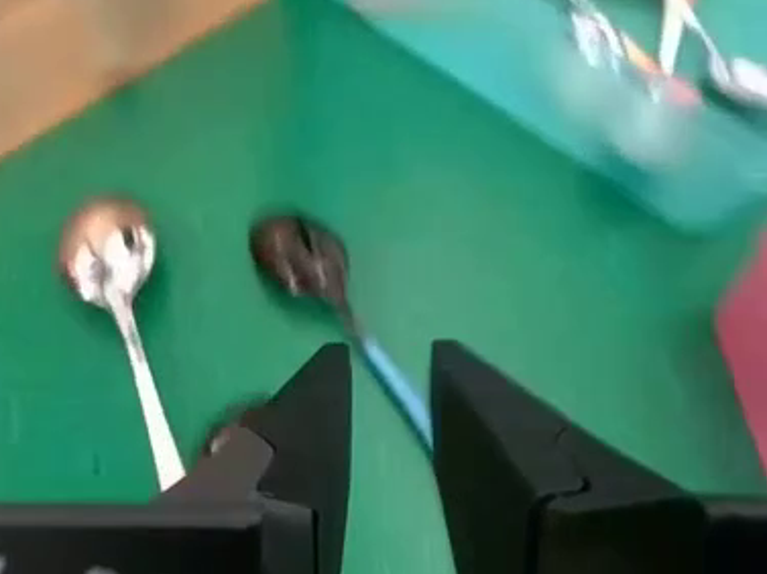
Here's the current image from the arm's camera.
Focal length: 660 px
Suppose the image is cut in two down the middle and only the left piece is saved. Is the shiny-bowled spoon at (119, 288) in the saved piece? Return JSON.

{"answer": "yes"}

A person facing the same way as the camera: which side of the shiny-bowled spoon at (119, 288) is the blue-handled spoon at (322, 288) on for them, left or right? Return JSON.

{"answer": "right"}

